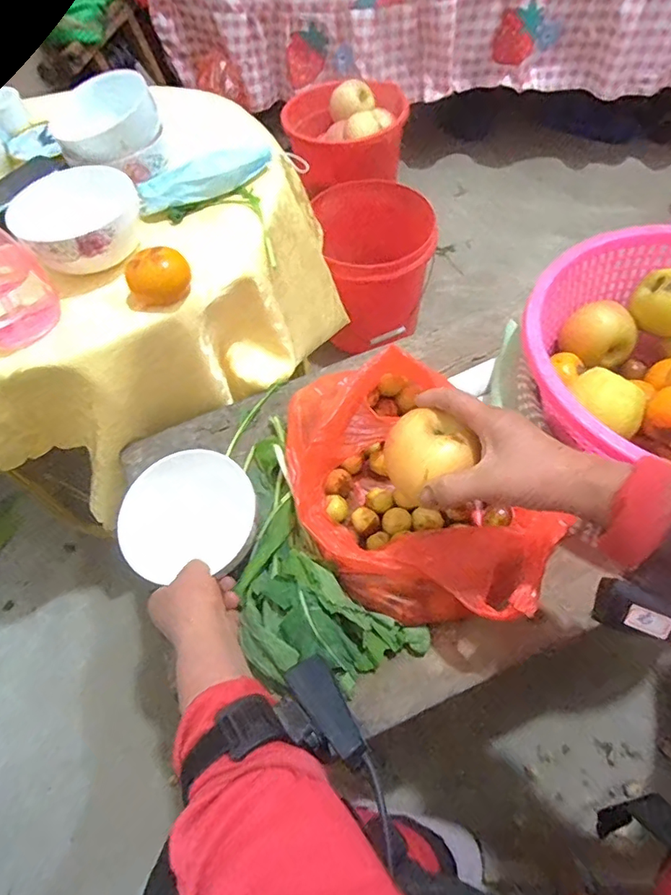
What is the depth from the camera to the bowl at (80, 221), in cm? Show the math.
Edge pixels: (5, 218), (139, 218)
Real size across the view ≈ 14.1 cm
Size in the image = 139 - 5 = 134 px
Focal length ≈ 500 px
Depth = focal length · real size / size in the image = 500 · 14.1 / 134 = 52.6 cm
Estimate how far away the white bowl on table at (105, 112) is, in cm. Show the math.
Edge pixels: (60, 146), (152, 94)
Real size across the view ≈ 11.8 cm
Size in the image = √((152 - 60)² + (146 - 94)²) = 106 px
Depth = focal length · real size / size in the image = 500 · 11.8 / 106 = 55.7 cm
